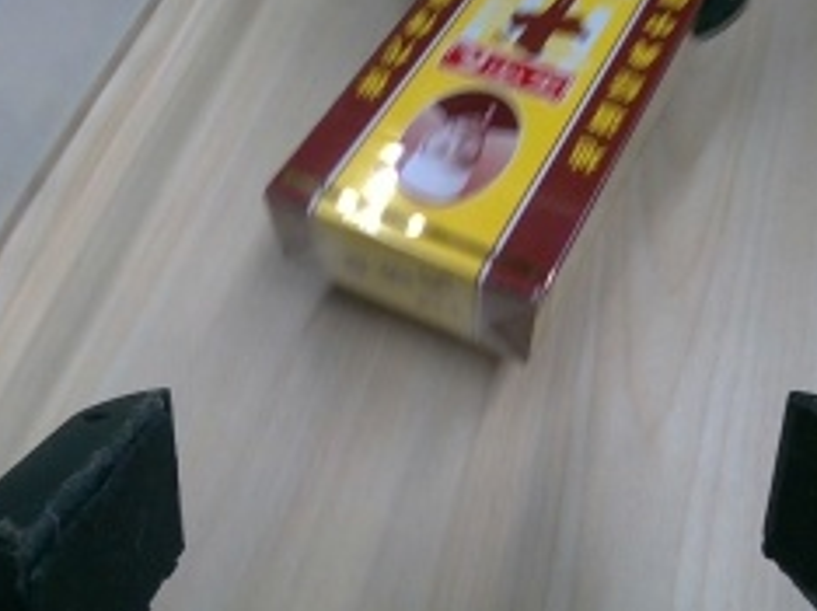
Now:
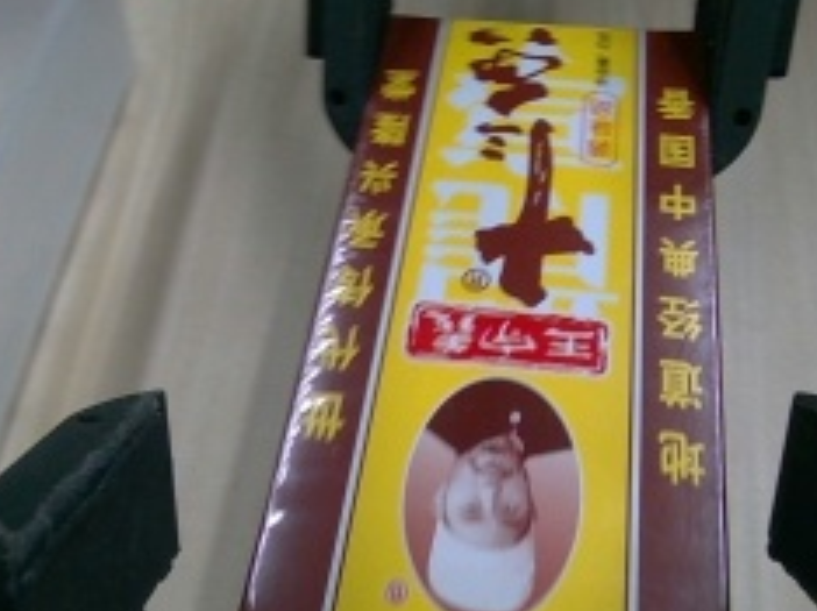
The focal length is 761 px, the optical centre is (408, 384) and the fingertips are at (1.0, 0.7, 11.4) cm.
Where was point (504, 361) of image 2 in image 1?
[498, 82]
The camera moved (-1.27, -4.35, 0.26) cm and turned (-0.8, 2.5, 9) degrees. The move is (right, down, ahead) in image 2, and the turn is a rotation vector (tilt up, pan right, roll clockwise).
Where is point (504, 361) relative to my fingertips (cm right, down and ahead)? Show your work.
Same point in image 1: (498, 82)
Lens distortion: small
Corrected for the turn = (498, 82) rotated by (0.8, -2.5, -9) degrees = (416, 63)
Disparity in y = 63 − 361 = -298 px
Pixels from centre = 63 − 384 = -321 px
Depth = (focal length × move down − pixels from centre × move ahead) / disparity = (761 × (-4.35) − (-321) × 0.26) / (-298) = (-3310.35 − (-83.46)) / (-298) = -3226.89 / (-298) = 10.8 cm
Right of the camera = (x − centre x) × depth / focal length = (504 − 408) × 10.8 / 761 = 1.4 cm
Down from the camera = (y − centre y) × depth / focal length = (361 − 384) × 10.8 / 761 = -0.3 cm
Offset = (right, down, depth) − fingertips = (1.4, -0.3, 10.8) − (1.0, 0.7, 11.4) = (0.4, -1.0, -0.6) cm
Between the fingers? maybe
